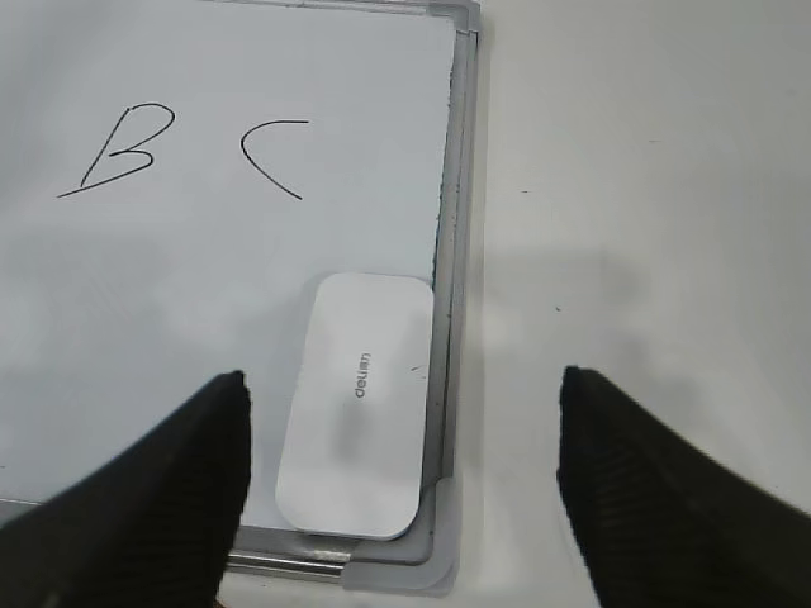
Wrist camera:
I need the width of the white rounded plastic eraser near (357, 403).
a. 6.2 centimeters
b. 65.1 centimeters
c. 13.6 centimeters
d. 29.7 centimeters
a.

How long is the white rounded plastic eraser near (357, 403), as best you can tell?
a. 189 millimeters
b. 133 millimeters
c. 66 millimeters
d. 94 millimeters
b.

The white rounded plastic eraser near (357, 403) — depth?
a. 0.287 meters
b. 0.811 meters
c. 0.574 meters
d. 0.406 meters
a.

